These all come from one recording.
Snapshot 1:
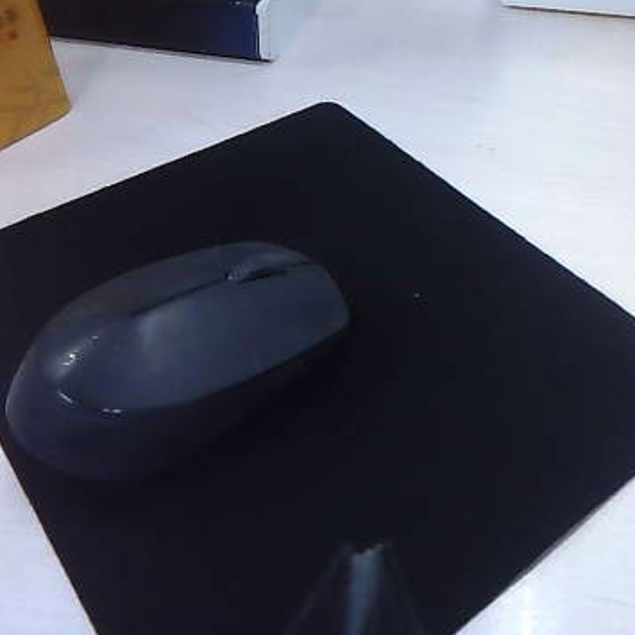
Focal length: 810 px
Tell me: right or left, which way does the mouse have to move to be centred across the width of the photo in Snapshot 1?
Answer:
right
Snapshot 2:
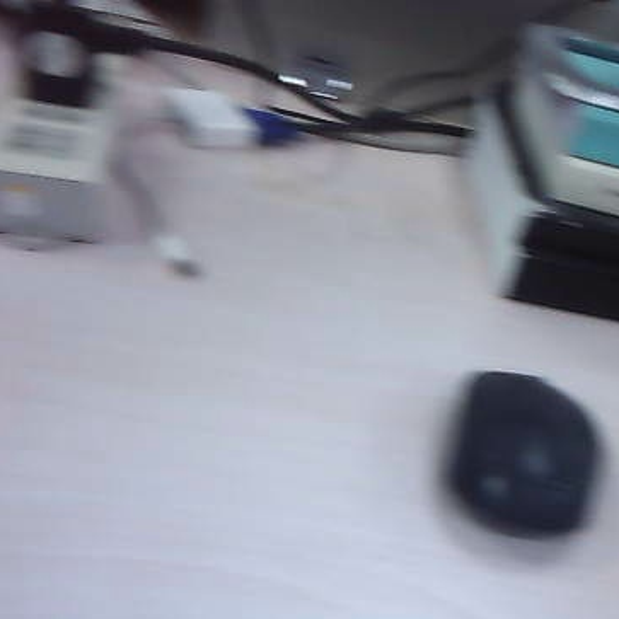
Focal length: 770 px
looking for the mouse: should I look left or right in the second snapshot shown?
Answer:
right
